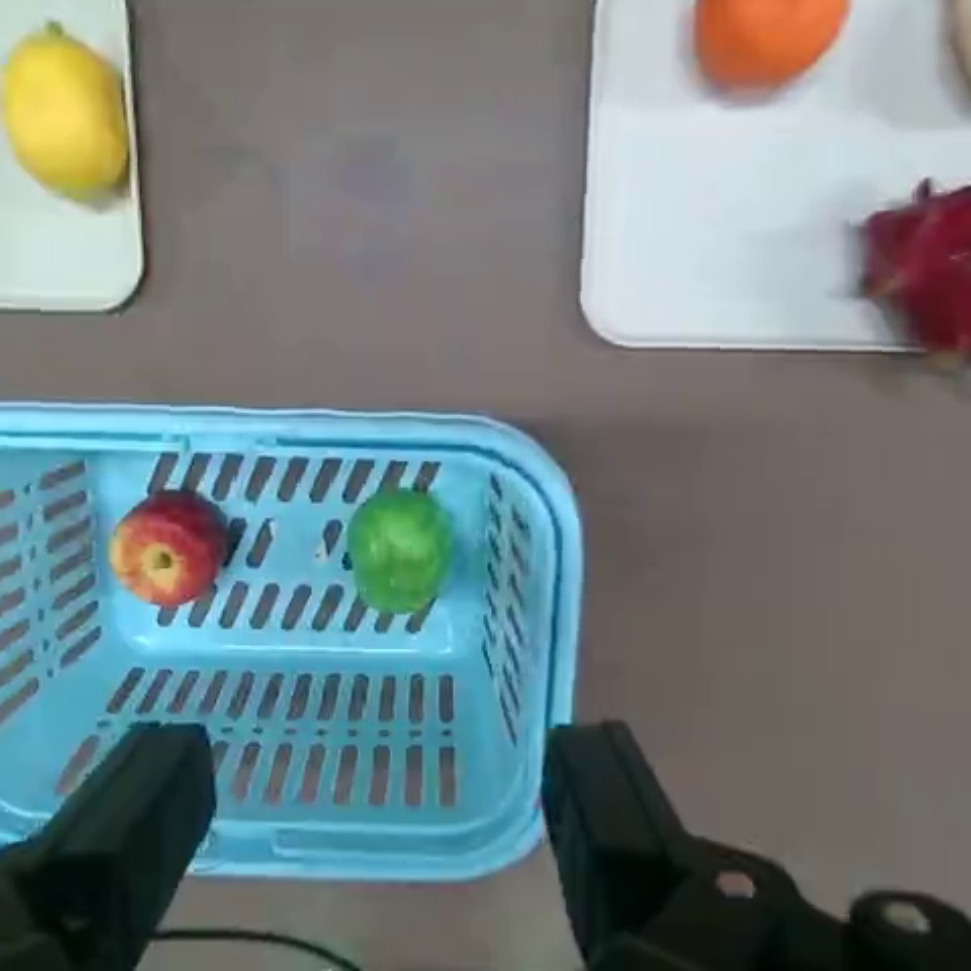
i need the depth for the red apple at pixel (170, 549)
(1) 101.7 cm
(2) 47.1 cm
2
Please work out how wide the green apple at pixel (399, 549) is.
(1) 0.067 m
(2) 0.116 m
1
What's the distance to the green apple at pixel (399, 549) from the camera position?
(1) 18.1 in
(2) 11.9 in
1
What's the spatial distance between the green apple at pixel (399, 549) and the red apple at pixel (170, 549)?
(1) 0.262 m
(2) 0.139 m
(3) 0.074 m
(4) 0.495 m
2
